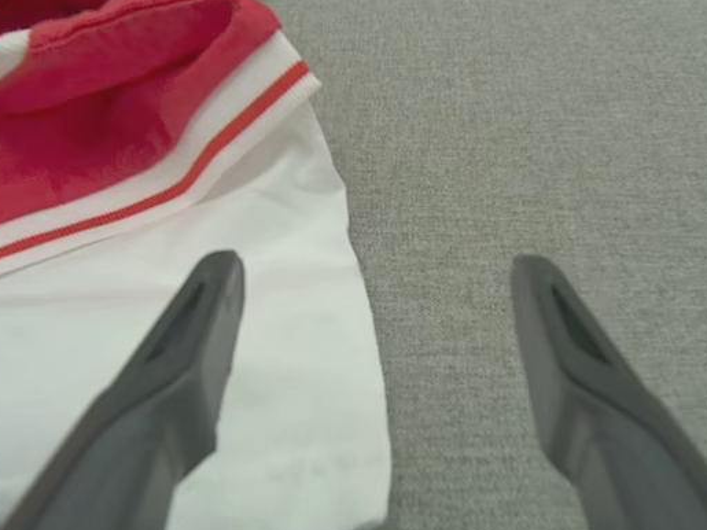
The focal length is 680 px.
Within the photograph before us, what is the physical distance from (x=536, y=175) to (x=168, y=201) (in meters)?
0.105

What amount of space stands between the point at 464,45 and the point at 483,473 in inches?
6.34

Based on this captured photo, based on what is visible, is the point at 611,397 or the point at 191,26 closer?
the point at 611,397

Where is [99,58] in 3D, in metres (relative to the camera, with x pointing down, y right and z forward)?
(-0.051, -0.062, 0.163)

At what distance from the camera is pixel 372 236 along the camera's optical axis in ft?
0.594

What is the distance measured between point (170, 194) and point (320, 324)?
57mm

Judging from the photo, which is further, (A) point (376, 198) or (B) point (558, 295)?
(A) point (376, 198)

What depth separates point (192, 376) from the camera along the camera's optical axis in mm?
83

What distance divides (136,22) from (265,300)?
0.073 m

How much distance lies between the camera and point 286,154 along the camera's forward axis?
0.589ft

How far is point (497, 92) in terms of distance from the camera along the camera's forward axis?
22.4cm

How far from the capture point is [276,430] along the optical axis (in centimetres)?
14.3

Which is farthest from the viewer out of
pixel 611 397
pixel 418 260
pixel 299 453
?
pixel 418 260

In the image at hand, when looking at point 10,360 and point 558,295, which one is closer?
point 558,295

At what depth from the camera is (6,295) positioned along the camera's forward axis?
160 mm

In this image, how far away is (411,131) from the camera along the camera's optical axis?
0.211m

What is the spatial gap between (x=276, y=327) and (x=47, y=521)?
0.314 ft

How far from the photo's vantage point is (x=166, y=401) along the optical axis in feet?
0.258

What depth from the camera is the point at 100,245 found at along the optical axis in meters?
0.173

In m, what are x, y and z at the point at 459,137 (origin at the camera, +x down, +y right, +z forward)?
(-0.039, 0.033, 0.208)

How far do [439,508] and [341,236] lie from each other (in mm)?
71

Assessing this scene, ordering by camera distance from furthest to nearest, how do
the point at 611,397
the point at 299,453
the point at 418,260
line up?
the point at 418,260
the point at 299,453
the point at 611,397

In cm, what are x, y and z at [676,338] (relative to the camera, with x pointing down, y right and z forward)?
(1.7, 7.6, 16.0)
